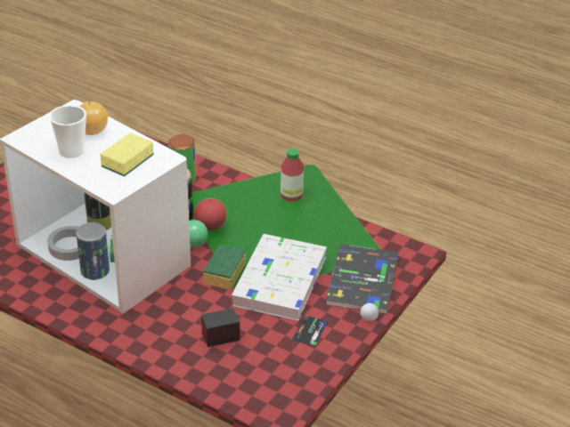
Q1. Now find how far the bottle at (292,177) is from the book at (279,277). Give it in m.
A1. 0.33

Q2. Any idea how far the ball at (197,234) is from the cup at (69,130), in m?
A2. 0.42

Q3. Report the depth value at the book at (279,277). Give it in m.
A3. 2.65

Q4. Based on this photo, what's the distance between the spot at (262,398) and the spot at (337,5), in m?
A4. 3.12

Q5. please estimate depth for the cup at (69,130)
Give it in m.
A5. 2.48

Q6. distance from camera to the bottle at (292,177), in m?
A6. 2.88

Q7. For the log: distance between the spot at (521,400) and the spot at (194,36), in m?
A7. 2.33

